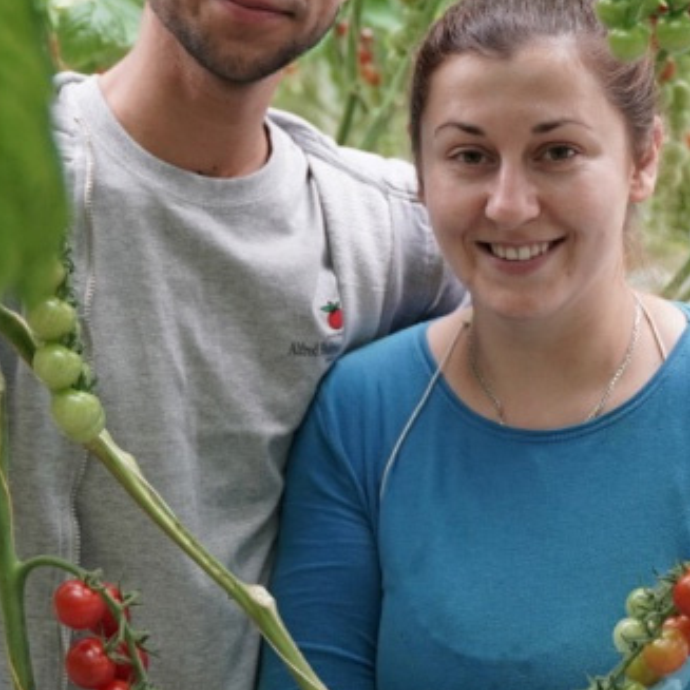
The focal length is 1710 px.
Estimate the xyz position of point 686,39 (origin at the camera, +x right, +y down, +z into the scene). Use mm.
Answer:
(117, -105, 584)

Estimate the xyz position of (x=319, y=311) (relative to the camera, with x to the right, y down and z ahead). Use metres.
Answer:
(-0.02, -0.03, 1.30)

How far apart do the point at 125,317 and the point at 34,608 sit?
215mm

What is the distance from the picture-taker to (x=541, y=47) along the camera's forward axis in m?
1.20

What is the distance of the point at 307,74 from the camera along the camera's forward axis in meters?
3.18

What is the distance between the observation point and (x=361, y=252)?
4.45ft

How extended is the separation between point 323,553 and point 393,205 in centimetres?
31

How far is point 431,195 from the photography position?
4.07ft

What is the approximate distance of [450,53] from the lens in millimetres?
1241

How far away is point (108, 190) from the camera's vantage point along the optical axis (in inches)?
48.8

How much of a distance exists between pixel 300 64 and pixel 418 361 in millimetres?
1755

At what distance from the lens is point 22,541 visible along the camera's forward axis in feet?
3.95

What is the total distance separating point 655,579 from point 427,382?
0.23 meters

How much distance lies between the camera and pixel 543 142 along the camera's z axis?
1.20 metres

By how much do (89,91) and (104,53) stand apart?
338 millimetres

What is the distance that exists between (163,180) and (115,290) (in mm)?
92

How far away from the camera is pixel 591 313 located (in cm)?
127

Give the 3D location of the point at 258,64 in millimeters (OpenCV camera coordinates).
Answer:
(-63, -204, 1238)
